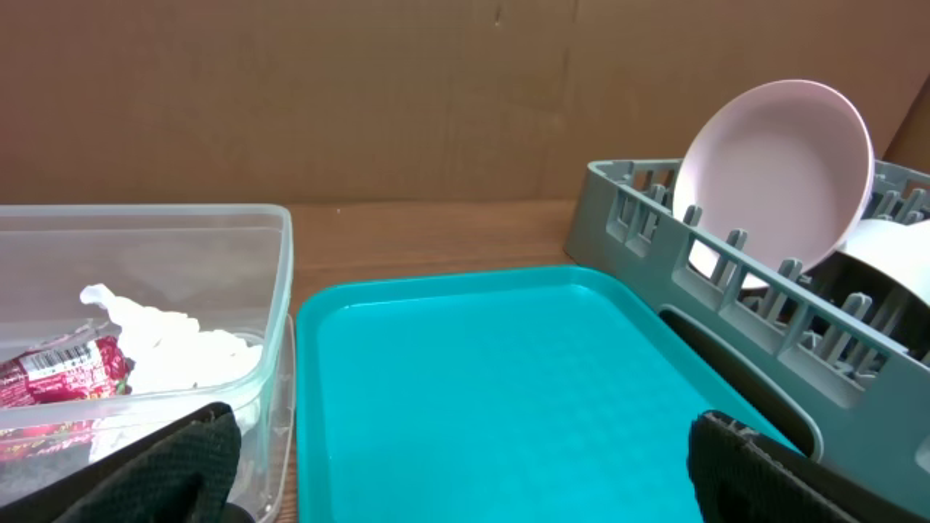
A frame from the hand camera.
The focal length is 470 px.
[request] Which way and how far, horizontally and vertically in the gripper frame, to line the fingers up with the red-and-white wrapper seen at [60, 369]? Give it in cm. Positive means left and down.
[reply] [22.9, 9.8]
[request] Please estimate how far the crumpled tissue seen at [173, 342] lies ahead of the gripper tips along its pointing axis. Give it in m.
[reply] 0.167
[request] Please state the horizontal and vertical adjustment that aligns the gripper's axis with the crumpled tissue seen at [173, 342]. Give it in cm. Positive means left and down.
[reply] [18.1, 9.9]
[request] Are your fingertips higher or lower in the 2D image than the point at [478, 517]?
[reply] Higher.
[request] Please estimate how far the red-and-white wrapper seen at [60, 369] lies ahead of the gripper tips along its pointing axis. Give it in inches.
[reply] 5.5
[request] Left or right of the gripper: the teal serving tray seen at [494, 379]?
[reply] right
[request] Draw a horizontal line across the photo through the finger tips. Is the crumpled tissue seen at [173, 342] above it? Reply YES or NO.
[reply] YES.
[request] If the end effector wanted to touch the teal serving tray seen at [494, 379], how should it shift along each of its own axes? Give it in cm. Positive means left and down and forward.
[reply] [-2.1, 15.6, 20.2]
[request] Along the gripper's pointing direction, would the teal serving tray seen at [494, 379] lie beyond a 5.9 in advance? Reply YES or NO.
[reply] YES.
